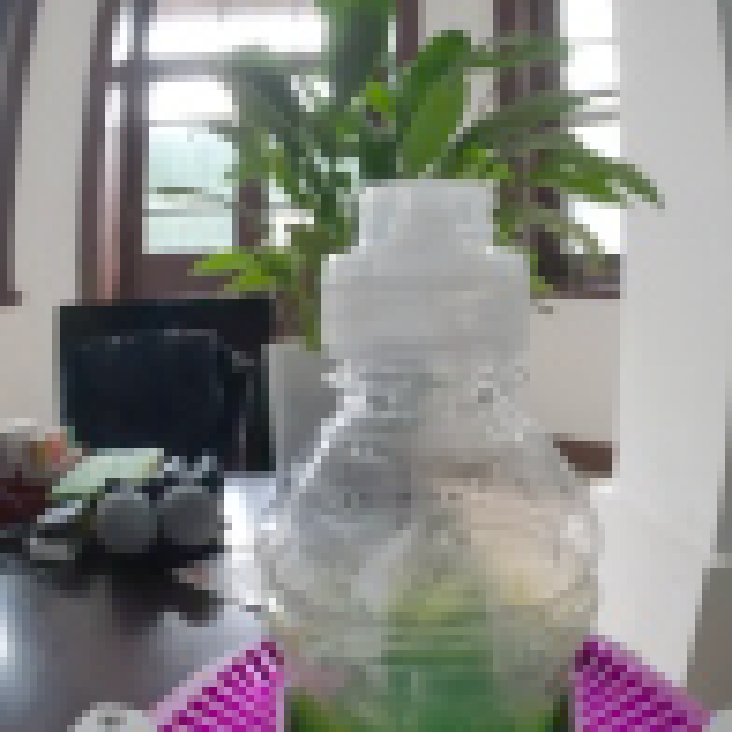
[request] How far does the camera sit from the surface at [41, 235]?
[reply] That's 3.251 m.
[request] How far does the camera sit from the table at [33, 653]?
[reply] That's 0.341 m.
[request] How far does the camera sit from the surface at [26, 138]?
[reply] That's 3.138 m.
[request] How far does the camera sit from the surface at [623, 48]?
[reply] That's 1.278 m.
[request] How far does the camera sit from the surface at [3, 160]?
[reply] That's 3.077 m.
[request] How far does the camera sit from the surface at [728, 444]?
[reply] That's 1.016 m.
